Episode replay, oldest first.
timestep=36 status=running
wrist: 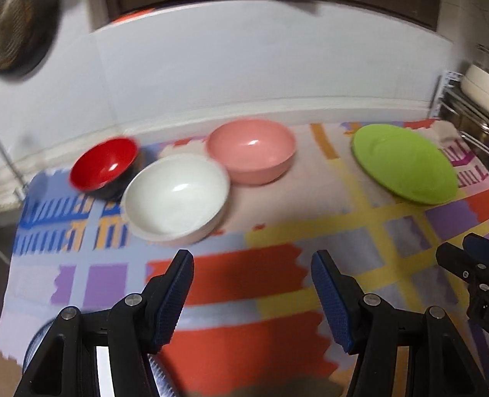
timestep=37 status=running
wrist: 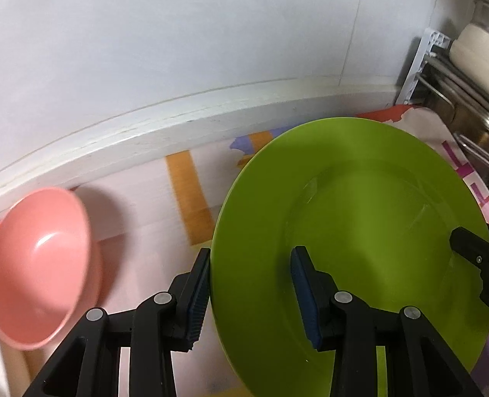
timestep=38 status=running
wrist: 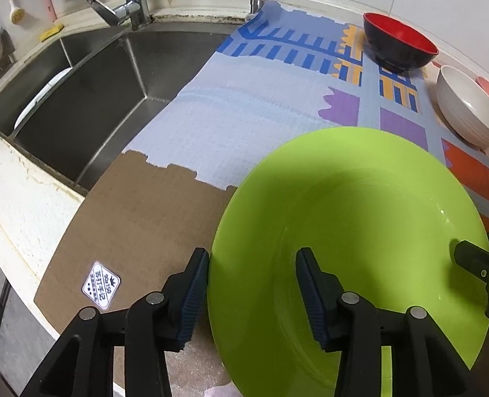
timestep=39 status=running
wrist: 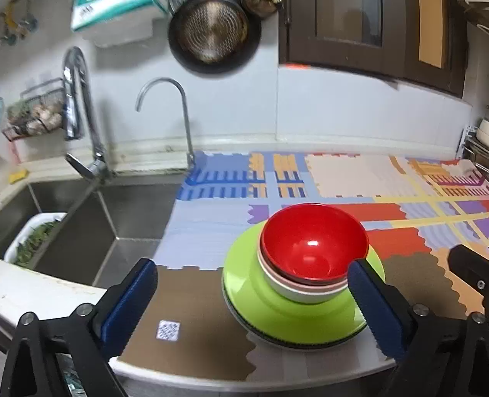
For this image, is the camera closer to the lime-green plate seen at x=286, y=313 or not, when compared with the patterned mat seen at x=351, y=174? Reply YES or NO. YES
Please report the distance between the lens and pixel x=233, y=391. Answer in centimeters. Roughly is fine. 18
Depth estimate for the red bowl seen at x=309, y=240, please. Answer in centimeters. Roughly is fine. 28
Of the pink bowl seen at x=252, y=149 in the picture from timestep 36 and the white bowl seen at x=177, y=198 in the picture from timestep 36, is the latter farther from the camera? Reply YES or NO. NO
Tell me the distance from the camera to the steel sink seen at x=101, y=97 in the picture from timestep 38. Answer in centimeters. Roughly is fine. 39
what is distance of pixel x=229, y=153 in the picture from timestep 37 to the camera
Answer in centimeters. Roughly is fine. 23
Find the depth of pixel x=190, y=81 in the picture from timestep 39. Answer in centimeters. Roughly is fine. 53
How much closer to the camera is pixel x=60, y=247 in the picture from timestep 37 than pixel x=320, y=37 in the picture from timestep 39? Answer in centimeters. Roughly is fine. 34
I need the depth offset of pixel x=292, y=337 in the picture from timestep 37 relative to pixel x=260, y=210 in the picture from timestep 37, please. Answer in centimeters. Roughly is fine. -3
